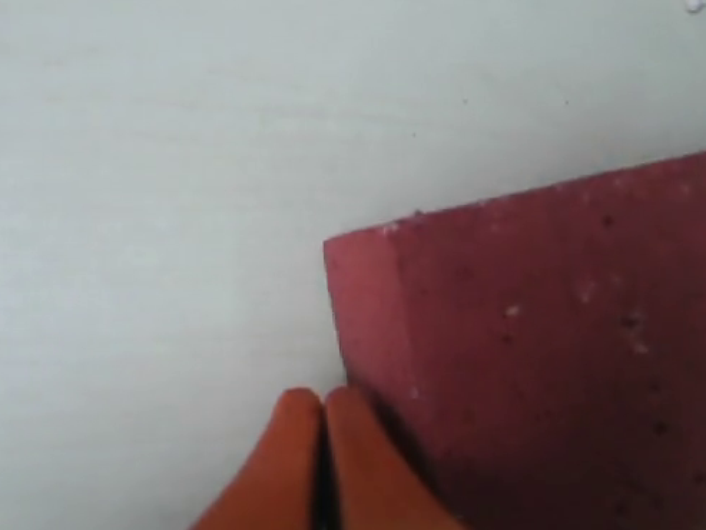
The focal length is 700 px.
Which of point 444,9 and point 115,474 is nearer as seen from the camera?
point 115,474

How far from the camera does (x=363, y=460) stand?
0.091m

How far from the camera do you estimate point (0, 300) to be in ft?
0.433

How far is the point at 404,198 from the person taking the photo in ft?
0.500

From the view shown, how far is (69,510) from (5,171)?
66 mm

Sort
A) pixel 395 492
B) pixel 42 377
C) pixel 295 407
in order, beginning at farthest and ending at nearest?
pixel 42 377
pixel 295 407
pixel 395 492

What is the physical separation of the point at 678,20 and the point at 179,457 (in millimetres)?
149

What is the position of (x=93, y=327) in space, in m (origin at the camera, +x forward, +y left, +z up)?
(0.136, 0.051, -0.012)

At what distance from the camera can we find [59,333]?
13.4cm

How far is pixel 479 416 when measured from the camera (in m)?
0.097

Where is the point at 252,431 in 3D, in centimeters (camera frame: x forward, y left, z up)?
(14.2, 2.0, -3.4)

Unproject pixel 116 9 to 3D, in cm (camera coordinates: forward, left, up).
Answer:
(14.0, 4.8, 5.1)

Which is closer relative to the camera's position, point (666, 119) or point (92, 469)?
point (92, 469)

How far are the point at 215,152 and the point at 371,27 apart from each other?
0.044 m

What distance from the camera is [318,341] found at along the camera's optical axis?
0.480 feet

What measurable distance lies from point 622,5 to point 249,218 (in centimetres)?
10.0

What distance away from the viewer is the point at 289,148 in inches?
5.79

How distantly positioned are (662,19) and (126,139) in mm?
125

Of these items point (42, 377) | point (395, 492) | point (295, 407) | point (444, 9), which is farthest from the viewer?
point (444, 9)

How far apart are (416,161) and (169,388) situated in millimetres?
70

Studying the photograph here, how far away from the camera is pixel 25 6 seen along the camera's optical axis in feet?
0.445

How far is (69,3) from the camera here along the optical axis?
138 mm
